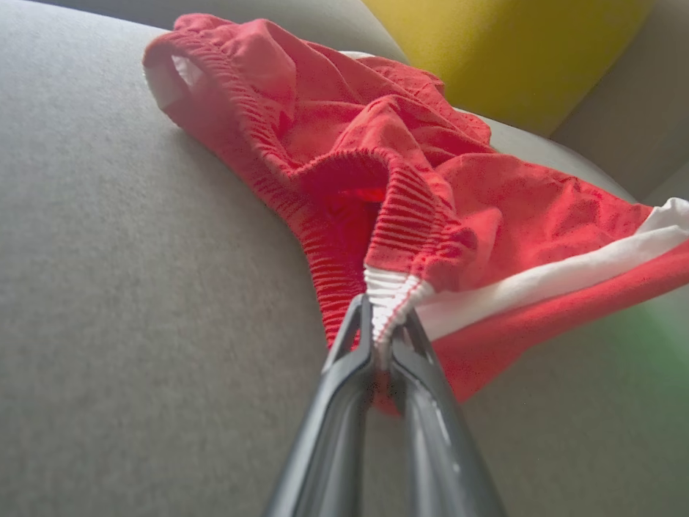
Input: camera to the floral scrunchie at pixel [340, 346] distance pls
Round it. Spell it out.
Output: No floral scrunchie visible.
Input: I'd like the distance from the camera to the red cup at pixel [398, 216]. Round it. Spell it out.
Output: Not in view.
Input: How far away does the elastic waistband at pixel [392, 288] sit from the point where this was shot? Round it. Spell it out.
Output: Ten centimetres.
